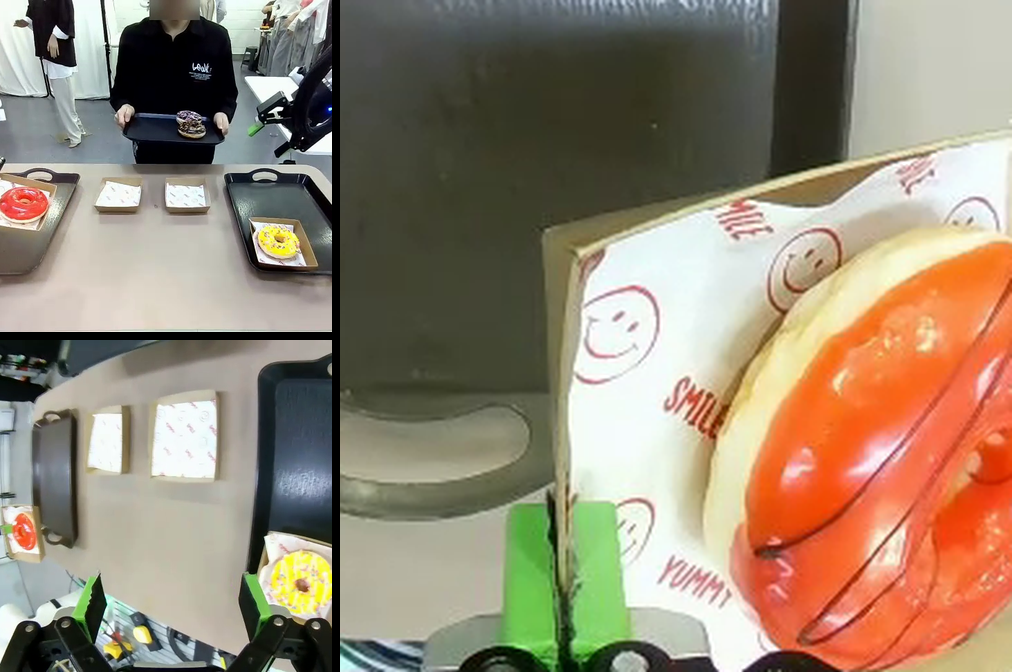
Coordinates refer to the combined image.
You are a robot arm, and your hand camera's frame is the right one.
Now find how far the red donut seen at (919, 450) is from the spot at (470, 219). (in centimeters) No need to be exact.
approximately 20cm

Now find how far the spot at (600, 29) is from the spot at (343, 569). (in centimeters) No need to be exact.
approximately 23cm

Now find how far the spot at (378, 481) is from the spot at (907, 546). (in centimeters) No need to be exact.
approximately 21cm

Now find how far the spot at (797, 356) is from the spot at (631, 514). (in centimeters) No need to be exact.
approximately 4cm

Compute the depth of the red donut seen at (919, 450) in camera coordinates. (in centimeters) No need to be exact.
approximately 15cm

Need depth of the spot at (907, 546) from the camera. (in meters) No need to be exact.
approximately 0.16m

